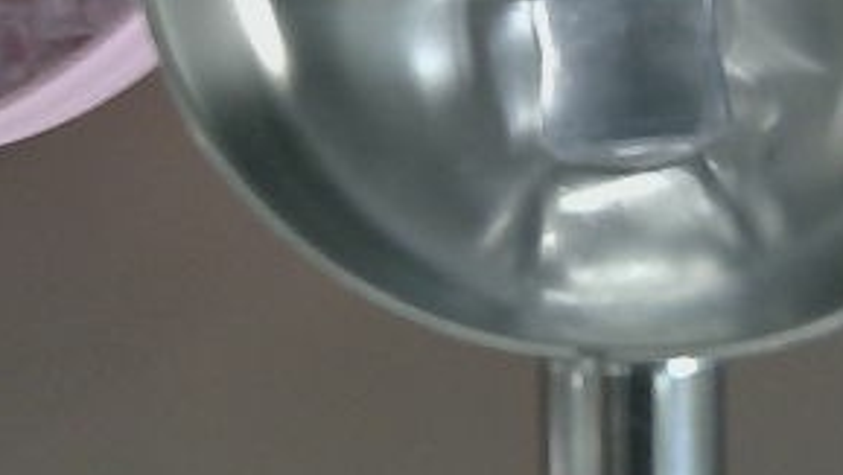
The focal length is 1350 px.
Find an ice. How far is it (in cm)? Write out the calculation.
Pixel: (634, 85)
Opposite edges: (540, 56), (718, 46)
Size in pixels = √((718 − 540)² + (56 − 46)²) = 178 px
Physical size ≈ 1.8 cm
Distance from the camera = focal length × physical size ÷ size in pixels = 1350 × 1.8 ÷ 178 = 13.7 cm
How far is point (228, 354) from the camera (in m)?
0.349
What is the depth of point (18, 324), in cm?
35.6
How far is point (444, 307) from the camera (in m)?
0.126
